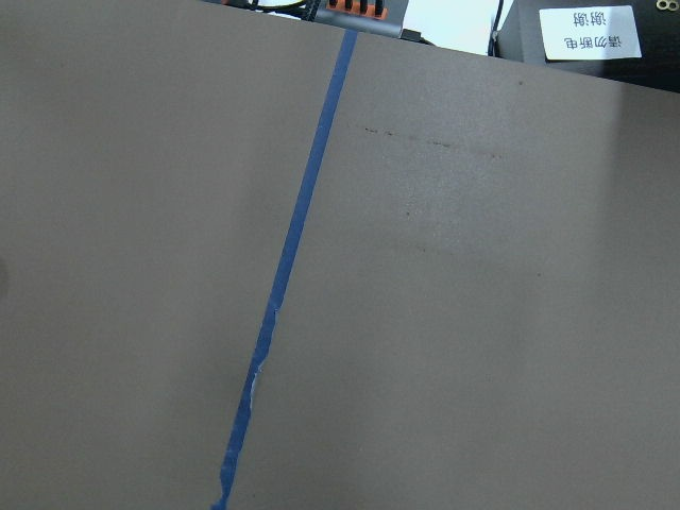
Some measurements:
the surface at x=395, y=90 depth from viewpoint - 14.8 in
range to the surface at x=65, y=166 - 14.7 in
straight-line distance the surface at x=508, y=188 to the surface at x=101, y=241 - 11.8 in
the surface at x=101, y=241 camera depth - 14.2 in
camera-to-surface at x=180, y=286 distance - 13.9 in
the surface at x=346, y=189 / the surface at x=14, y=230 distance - 9.8 in
